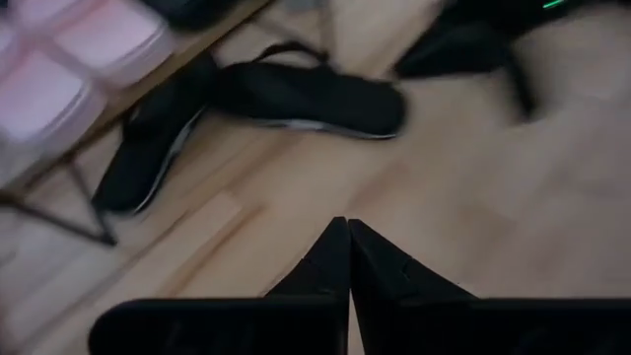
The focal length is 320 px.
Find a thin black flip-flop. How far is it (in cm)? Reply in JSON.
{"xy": [306, 99], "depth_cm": 42.7}
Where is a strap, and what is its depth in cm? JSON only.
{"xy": [292, 45], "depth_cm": 51.2}
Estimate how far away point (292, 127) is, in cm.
43.2
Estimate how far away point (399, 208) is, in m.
0.350
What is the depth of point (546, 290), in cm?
28.7
